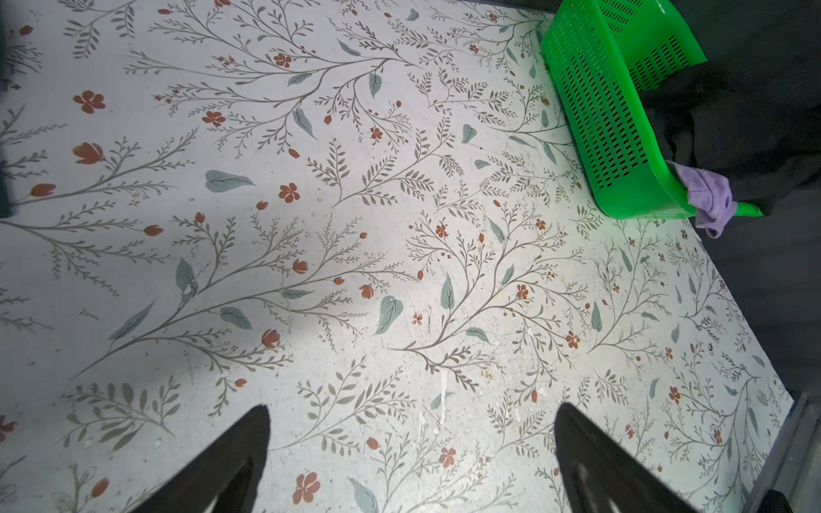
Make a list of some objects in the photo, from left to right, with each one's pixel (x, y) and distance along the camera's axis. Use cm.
- green plastic basket: [598, 54], 36.1 cm
- purple cloth: [710, 192], 26.7 cm

